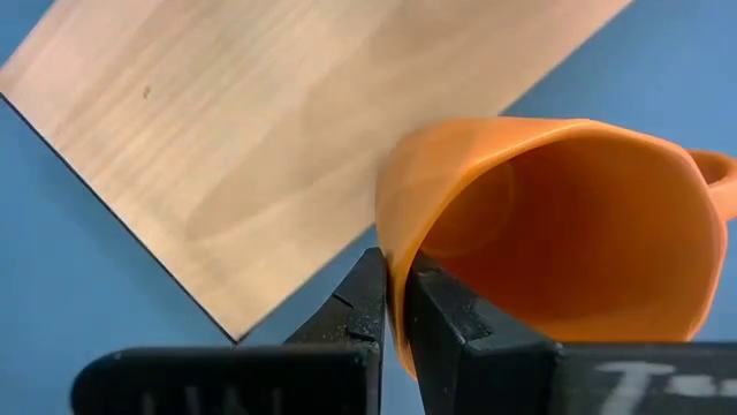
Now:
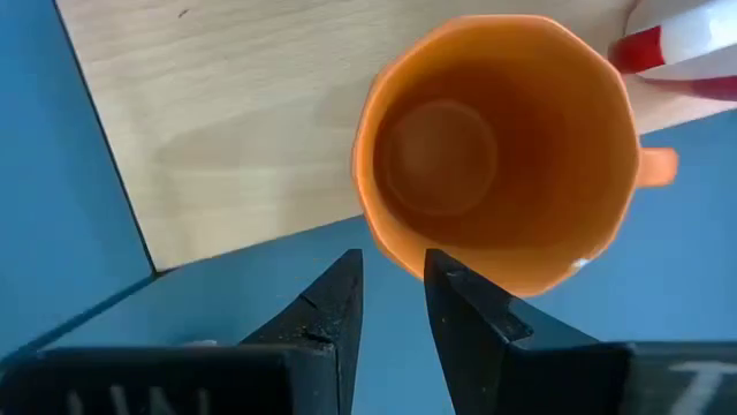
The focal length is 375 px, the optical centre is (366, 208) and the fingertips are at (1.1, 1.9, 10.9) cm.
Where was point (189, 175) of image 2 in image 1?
[218, 240]
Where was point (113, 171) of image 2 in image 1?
[151, 260]
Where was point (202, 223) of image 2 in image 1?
[249, 280]
